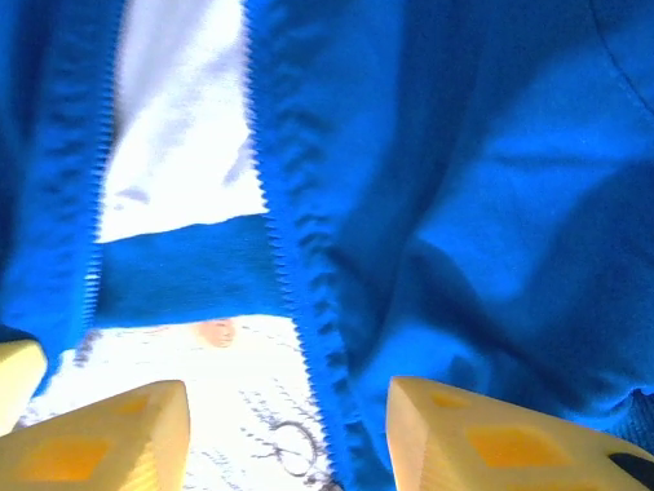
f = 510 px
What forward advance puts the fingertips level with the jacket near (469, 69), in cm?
6.2 cm ahead.
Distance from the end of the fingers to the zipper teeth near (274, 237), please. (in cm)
About 8.8 cm straight-line.
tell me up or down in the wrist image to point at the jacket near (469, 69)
Up.
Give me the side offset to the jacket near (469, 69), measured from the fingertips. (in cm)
From here, 4.7 cm to the right.
